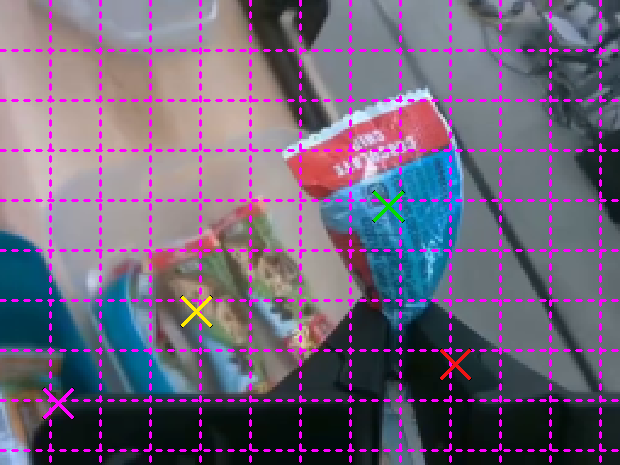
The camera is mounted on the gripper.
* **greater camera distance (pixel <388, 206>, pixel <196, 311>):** pixel <196, 311>
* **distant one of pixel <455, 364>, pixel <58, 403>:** pixel <58, 403>
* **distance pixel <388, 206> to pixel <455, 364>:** 3.1 centimeters
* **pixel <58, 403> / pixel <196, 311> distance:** 7.0 centimeters
